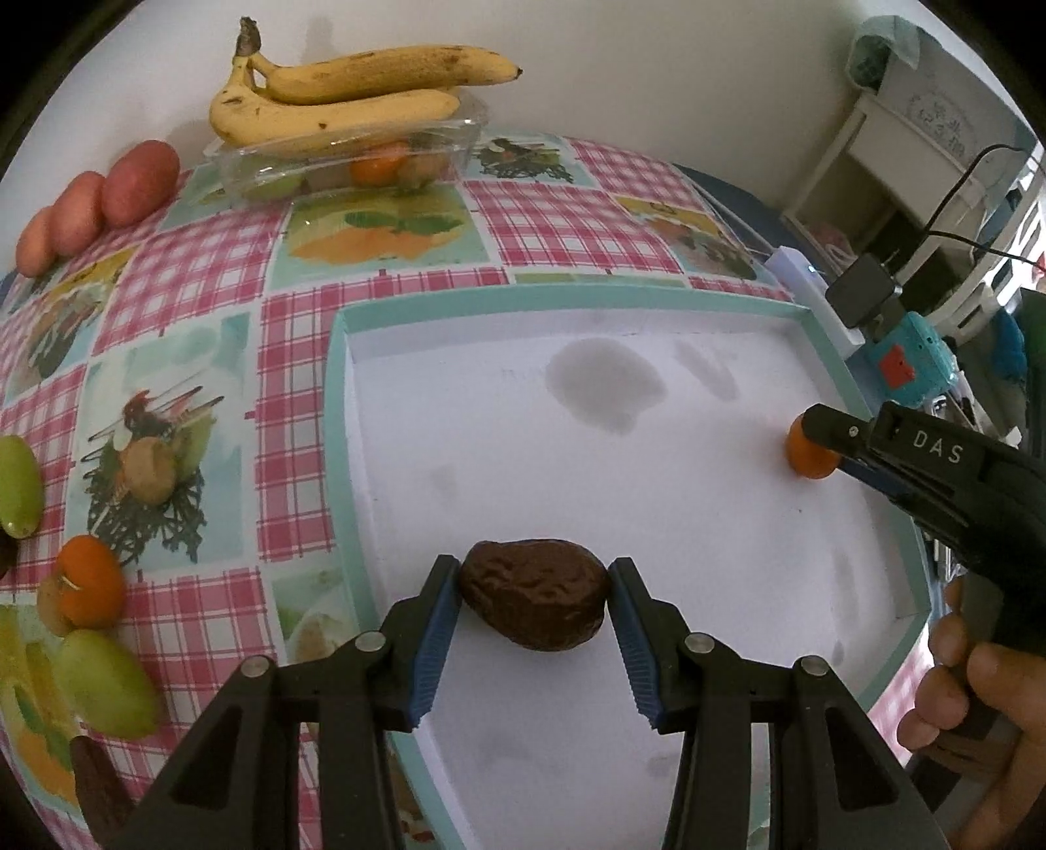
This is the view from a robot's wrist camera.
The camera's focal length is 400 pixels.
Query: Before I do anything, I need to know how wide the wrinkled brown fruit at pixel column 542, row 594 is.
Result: About 4.1 centimetres
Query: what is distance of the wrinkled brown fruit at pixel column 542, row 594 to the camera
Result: About 10.3 centimetres
